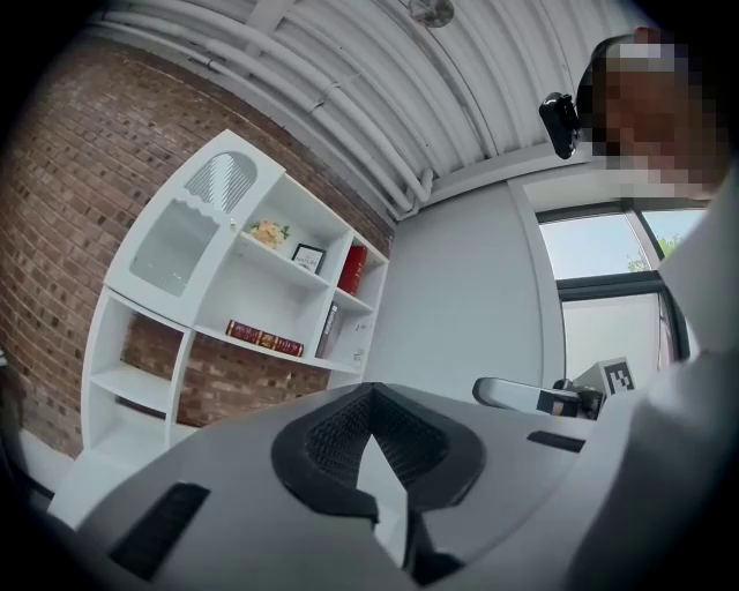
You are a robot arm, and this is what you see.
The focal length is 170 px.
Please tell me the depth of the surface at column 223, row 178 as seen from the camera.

16.3 in or so.

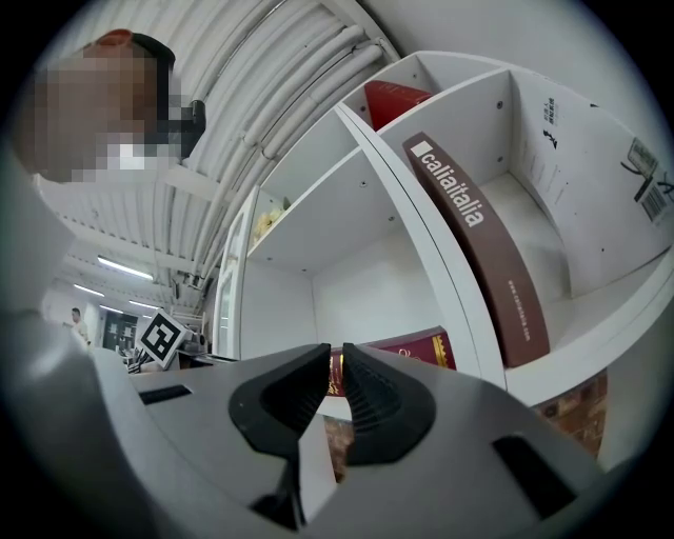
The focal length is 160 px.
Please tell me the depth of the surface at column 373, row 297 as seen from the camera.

15.7 in or so.

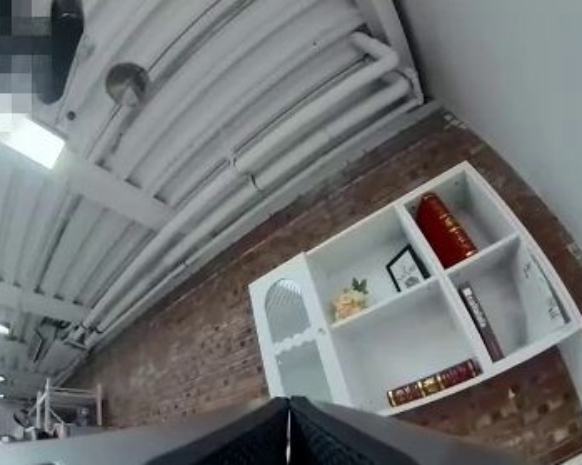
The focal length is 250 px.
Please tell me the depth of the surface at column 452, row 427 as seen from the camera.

25.4 in or so.

